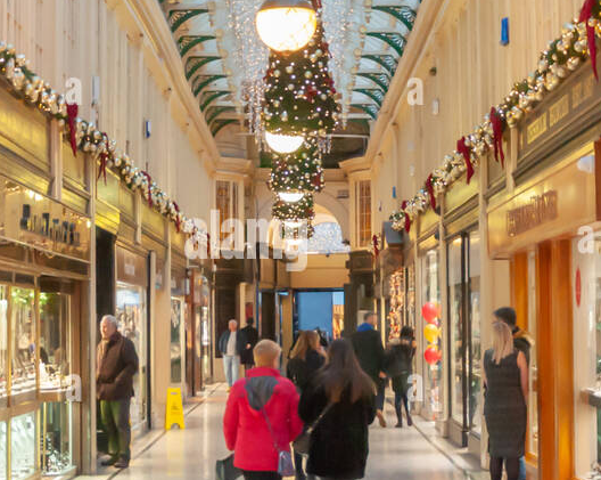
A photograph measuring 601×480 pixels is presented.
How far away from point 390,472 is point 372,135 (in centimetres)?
1892

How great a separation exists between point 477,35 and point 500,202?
9.08 feet

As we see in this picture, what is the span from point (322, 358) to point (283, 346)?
25813mm

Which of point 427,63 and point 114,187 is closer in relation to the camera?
point 114,187

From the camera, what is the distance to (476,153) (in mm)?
13166

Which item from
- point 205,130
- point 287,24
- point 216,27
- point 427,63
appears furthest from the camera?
point 205,130

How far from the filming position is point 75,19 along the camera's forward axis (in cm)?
1253

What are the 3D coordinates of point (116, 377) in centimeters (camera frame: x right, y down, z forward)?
(-191, 143, 1223)

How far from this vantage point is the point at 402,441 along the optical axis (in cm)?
1590

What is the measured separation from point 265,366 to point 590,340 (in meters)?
2.97

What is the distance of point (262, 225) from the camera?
117 feet

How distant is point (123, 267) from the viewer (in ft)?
48.4

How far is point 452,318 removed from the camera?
652 inches

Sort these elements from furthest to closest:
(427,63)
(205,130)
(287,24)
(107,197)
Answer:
(205,130) > (427,63) > (107,197) > (287,24)

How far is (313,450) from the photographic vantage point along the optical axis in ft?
25.1

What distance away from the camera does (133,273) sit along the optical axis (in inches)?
622

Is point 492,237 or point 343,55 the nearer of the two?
point 492,237

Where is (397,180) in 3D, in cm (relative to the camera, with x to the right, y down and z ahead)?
(201, -122, 2503)

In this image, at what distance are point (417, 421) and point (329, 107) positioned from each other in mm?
6997

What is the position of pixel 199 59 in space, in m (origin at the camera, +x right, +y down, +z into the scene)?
(-2.14, -3.79, 25.30)

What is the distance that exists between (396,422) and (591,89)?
11022 millimetres

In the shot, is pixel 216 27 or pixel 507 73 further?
pixel 216 27

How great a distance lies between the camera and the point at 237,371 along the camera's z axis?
24.9m
